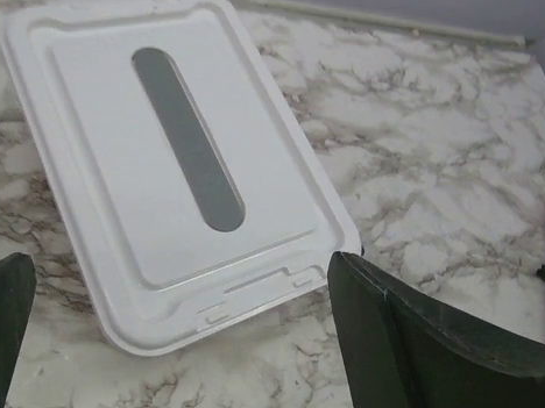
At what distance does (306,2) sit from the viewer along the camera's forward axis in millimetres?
761

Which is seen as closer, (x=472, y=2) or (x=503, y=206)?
(x=503, y=206)

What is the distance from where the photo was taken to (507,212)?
736mm

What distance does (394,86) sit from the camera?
758 millimetres

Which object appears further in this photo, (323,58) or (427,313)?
(323,58)

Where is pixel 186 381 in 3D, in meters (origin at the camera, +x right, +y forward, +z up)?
(-0.079, 0.457, -0.164)

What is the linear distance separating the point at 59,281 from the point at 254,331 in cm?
19.5

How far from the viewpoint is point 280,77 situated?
67.2 cm

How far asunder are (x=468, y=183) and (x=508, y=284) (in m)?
0.144

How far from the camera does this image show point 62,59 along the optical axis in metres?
0.366

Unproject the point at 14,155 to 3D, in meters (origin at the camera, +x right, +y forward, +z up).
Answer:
(-0.258, 0.476, 0.049)

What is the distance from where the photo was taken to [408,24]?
839mm

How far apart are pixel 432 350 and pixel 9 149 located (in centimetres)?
49.0

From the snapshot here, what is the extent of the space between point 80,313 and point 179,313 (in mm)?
169

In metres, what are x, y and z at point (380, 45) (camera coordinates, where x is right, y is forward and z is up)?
(0.160, 0.787, 0.240)

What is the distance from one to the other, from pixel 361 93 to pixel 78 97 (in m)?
0.458

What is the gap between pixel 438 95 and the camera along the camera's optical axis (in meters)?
0.790

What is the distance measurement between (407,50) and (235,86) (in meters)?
0.472

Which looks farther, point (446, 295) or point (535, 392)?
point (446, 295)

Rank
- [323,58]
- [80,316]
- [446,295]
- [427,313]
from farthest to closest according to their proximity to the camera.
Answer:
[323,58], [446,295], [80,316], [427,313]

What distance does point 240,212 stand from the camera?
37.2 centimetres

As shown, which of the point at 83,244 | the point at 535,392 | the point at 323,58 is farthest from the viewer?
the point at 323,58

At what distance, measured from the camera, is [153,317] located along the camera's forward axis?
1.025 feet
